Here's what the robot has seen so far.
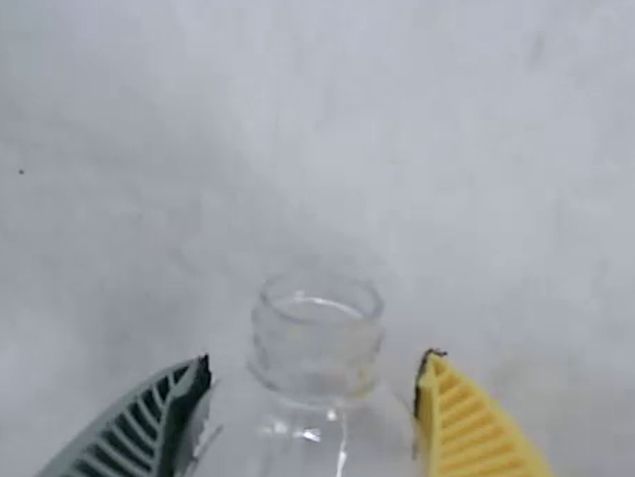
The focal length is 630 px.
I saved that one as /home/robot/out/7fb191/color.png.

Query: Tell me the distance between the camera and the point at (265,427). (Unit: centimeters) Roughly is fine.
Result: 10 cm
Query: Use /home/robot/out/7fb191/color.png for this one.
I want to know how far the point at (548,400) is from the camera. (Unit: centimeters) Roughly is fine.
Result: 15 cm
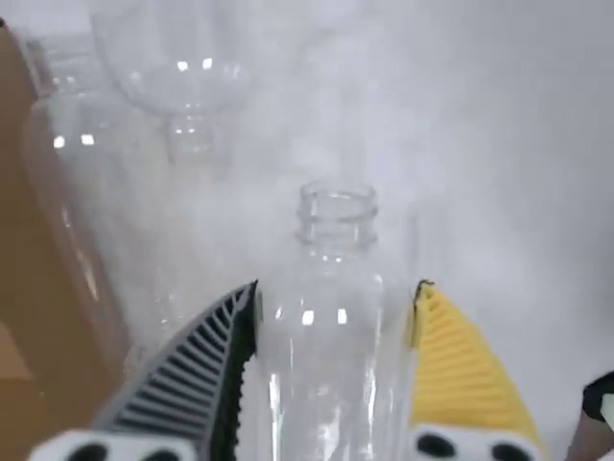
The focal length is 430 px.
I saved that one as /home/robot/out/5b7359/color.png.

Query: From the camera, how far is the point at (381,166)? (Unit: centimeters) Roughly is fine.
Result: 16 cm
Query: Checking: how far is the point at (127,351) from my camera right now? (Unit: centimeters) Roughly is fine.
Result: 20 cm
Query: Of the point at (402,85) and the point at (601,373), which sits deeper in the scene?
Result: the point at (601,373)
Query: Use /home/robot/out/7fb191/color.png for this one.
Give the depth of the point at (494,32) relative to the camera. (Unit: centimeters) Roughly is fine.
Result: 14 cm
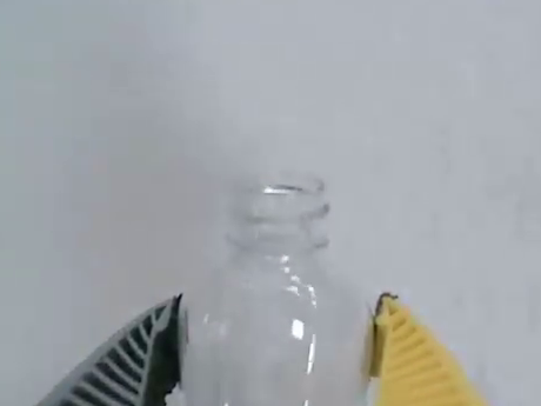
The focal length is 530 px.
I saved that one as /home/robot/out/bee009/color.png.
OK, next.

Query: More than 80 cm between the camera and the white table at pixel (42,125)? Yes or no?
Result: no
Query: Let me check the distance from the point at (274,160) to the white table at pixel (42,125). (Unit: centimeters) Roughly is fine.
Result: 15 cm
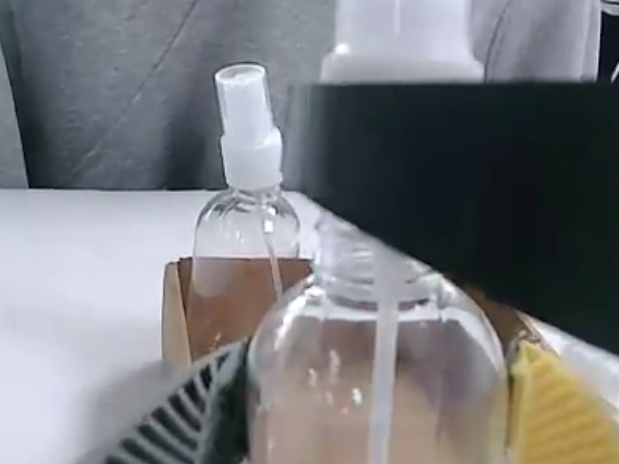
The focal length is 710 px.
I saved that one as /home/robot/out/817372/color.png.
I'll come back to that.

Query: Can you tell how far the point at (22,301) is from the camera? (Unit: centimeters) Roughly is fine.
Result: 36 cm
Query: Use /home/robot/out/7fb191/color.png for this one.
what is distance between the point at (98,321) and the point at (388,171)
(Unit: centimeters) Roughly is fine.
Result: 7 cm
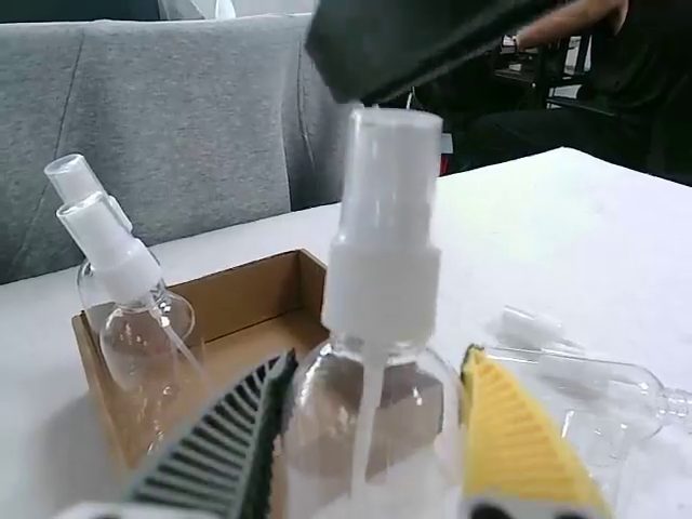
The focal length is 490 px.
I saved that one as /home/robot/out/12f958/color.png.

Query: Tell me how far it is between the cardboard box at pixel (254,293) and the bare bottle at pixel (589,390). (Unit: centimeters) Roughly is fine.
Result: 23 cm
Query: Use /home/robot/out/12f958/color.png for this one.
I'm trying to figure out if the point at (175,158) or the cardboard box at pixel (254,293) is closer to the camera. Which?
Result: the cardboard box at pixel (254,293)
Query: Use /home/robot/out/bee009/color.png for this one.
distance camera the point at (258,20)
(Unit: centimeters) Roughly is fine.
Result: 30 cm
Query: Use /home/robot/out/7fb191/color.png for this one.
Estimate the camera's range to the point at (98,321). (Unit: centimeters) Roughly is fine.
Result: 14 cm
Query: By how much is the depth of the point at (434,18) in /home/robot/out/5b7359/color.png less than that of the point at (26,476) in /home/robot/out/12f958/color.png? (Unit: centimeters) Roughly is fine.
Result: 12 cm
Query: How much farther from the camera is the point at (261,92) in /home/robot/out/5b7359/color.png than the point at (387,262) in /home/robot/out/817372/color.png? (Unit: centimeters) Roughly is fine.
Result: 5 cm
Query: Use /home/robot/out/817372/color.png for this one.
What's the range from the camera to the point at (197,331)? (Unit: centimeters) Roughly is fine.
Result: 30 cm
